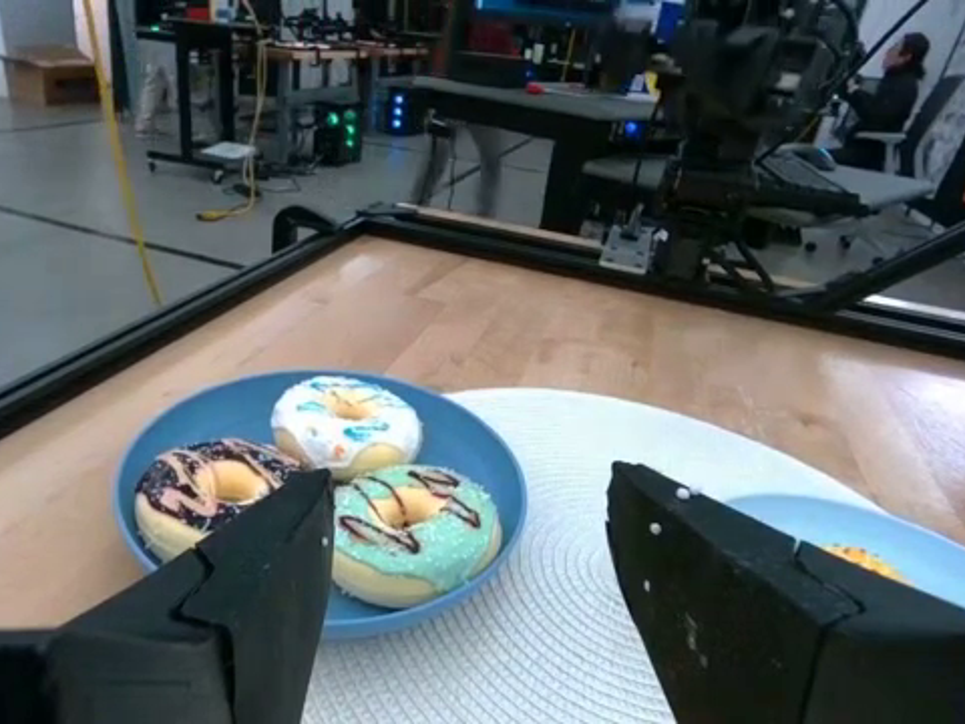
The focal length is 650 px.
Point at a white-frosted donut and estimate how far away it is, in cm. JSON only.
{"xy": [344, 425], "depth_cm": 34.7}
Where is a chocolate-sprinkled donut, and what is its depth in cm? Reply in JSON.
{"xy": [216, 489], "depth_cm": 30.4}
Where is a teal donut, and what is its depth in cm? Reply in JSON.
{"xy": [411, 525], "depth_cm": 29.0}
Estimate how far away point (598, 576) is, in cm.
32.8
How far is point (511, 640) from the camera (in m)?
0.288
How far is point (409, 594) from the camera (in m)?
0.266
